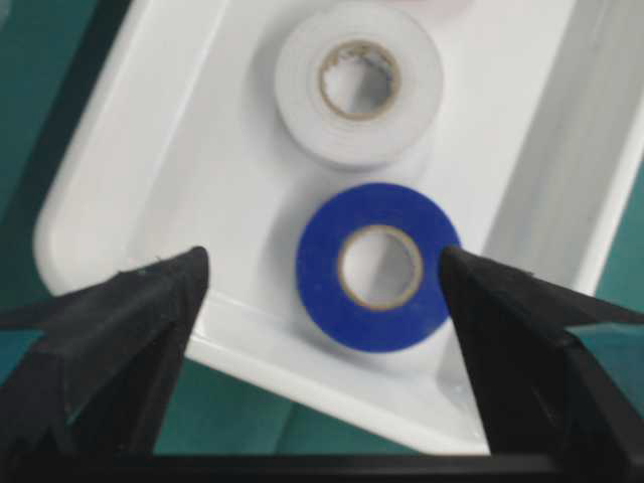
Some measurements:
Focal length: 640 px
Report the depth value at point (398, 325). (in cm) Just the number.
28.3

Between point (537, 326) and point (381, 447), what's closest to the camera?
point (537, 326)

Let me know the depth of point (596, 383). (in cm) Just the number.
9.1

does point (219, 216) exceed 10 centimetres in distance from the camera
yes

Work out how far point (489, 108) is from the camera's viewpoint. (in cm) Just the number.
31.6

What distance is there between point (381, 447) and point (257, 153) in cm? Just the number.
15.1

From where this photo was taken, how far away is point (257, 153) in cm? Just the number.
31.6

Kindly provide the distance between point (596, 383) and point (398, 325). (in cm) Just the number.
19.3

